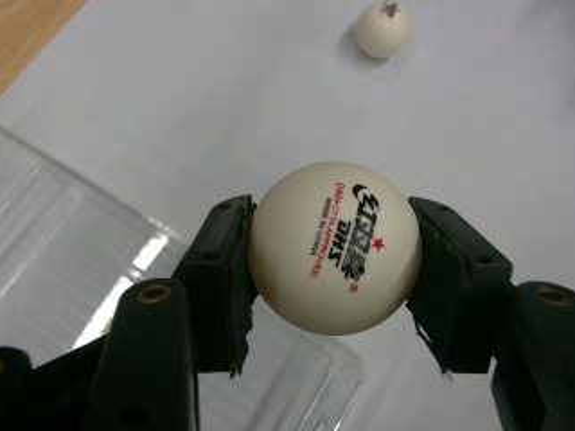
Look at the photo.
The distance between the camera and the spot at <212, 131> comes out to 29 cm.
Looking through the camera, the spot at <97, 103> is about 29 cm away.
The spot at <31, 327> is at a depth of 25 cm.
